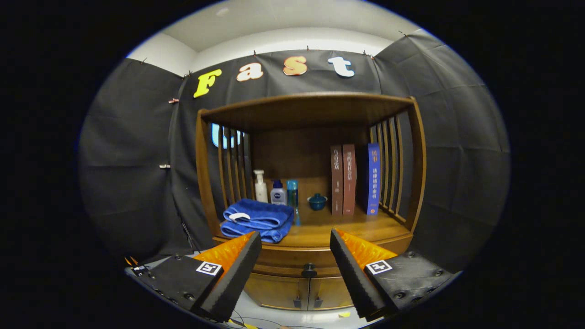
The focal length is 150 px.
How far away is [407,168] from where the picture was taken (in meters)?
0.758

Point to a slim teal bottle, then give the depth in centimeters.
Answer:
[292,194], 52.1 centimeters

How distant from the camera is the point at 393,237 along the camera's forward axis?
274 mm

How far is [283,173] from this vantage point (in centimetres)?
65.2

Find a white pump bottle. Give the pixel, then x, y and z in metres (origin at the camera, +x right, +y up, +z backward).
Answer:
(260, 186), at (-0.129, -0.067, -0.535)

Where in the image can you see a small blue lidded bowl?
(317,202)

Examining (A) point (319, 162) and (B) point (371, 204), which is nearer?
(B) point (371, 204)

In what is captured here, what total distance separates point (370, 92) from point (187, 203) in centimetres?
180.6

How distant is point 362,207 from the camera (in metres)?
0.512

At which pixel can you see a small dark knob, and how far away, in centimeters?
(310, 270), 26.7 centimeters

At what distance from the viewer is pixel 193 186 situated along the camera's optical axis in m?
1.012

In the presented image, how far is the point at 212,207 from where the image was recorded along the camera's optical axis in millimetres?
343

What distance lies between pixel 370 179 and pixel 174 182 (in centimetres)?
134.4

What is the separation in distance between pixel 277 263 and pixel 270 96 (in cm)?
108.5

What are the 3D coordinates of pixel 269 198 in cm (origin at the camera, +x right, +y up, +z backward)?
(-11.1, -13.4, -62.2)

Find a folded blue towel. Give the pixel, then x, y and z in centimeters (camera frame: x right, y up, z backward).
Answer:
[258, 220], at (-9.4, -14.9, -35.9)

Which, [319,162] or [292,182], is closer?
[292,182]

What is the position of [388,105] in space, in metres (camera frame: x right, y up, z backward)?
(0.221, 0.176, -0.272)

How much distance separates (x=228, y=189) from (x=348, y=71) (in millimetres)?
1251

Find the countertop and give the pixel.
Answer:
(347, 228)

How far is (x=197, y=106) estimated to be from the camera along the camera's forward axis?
94.8 centimetres

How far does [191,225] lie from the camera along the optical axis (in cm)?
100.8
